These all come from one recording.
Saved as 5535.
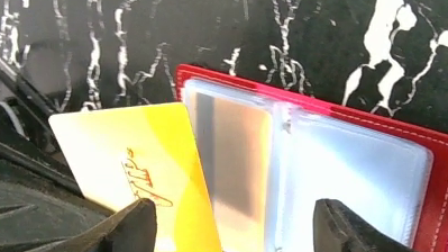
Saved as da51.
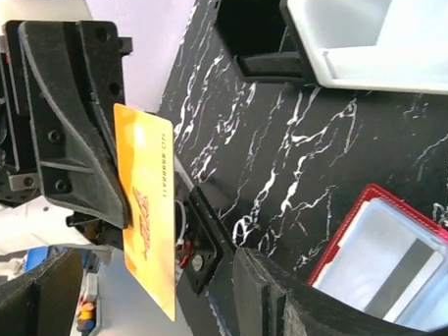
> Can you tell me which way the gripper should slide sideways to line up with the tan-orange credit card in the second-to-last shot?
Left.
